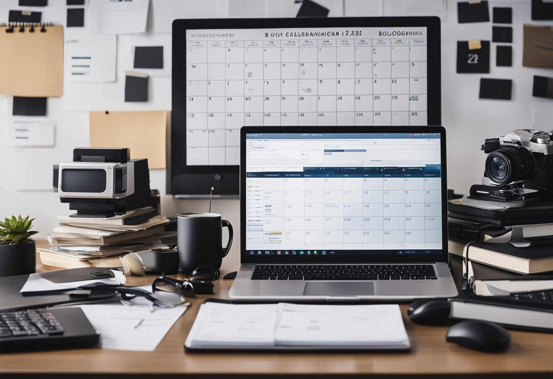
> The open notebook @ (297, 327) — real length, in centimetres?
27.2 centimetres
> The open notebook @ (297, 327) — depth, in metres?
0.884 metres
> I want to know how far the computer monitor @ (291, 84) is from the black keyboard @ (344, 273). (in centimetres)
45.8 centimetres
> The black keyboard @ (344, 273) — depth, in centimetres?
107.0 centimetres
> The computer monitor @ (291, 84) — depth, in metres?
1.369 metres
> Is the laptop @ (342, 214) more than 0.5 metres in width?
No
